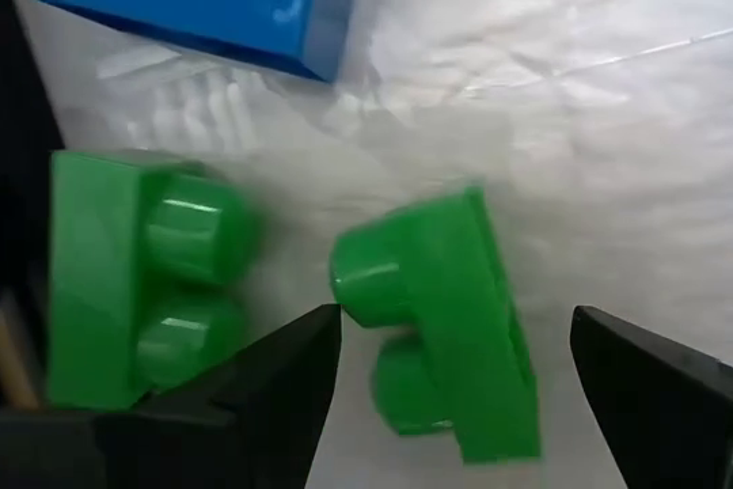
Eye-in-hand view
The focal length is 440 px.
| gripper tip distance to the tilted green block at <439, 333> (centimetres) | 0.9 |
